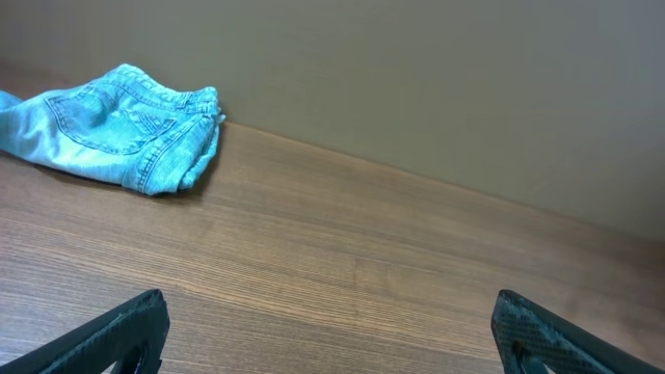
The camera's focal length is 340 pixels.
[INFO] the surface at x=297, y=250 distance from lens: 0.367 meters
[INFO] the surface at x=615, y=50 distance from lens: 0.514 meters
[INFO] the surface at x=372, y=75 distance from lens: 0.546 meters
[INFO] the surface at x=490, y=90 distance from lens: 0.554 meters
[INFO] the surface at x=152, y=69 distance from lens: 0.550 meters
